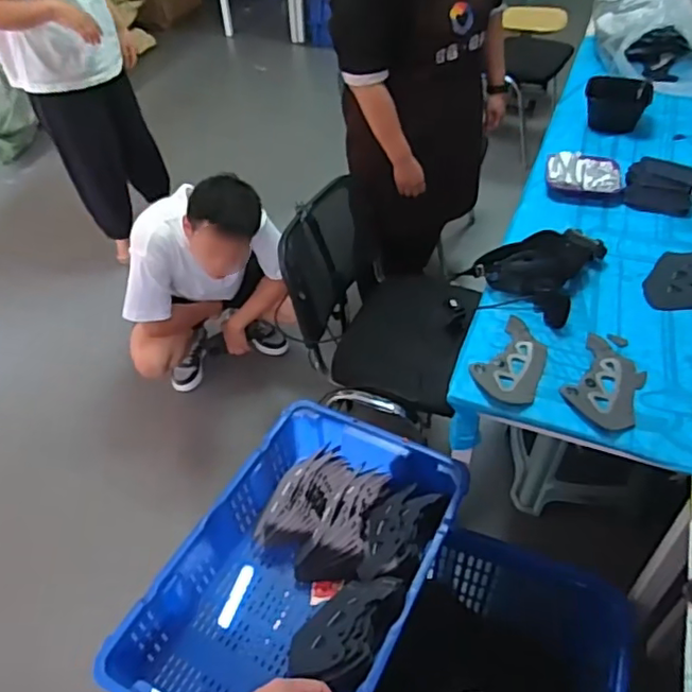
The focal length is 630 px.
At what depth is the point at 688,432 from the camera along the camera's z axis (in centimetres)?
110.1

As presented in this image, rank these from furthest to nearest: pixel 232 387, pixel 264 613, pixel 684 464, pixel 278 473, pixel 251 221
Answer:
pixel 232 387, pixel 251 221, pixel 278 473, pixel 264 613, pixel 684 464

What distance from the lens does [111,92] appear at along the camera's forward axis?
233.7cm

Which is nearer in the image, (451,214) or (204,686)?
(204,686)

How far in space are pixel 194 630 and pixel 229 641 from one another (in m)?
0.072

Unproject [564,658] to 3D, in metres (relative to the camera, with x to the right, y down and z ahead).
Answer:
(0.498, 0.714, 1.428)

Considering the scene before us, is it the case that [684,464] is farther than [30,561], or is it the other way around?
[30,561]

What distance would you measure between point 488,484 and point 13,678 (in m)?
1.454

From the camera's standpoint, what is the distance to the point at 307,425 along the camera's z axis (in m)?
1.447

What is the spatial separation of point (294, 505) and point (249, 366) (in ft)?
3.717

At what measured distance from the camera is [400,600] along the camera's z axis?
3.838 ft

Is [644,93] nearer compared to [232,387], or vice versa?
[644,93]

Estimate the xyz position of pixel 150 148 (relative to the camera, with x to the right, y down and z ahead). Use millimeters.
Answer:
(-809, -818, 2583)

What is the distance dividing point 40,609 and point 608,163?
1.980 metres

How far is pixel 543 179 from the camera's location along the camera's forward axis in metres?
1.713

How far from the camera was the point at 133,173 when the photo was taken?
2567 millimetres

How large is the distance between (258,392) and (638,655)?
4.543 feet

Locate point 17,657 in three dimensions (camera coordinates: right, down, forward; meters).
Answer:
(-0.847, 0.803, 1.612)

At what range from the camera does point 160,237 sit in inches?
67.07

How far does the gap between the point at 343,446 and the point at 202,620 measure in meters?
0.465

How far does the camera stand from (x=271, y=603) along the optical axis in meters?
1.284

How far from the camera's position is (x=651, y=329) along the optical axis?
1300 mm

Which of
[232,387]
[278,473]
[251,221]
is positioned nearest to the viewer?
[278,473]
